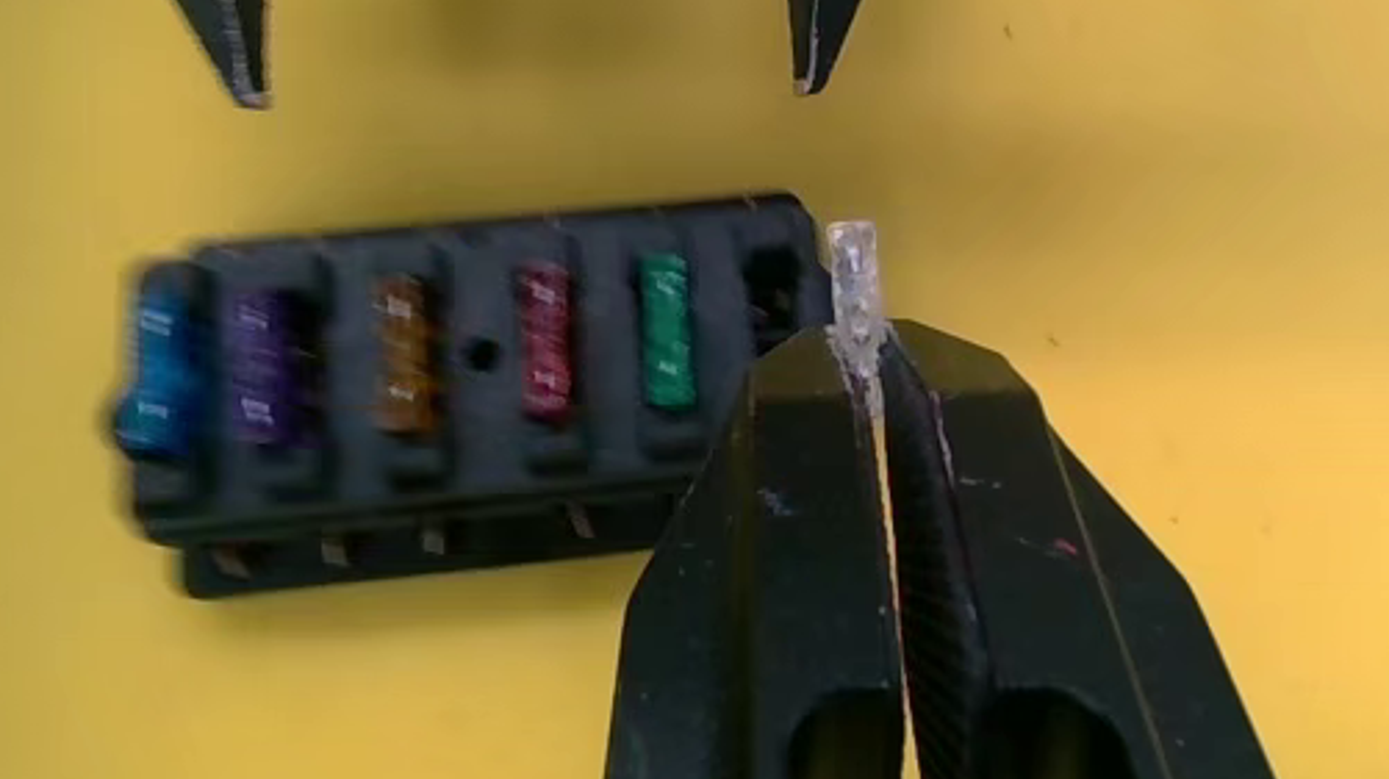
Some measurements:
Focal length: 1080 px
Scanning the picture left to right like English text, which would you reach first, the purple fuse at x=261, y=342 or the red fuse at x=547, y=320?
the purple fuse
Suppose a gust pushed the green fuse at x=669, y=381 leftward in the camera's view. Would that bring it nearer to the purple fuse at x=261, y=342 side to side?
yes
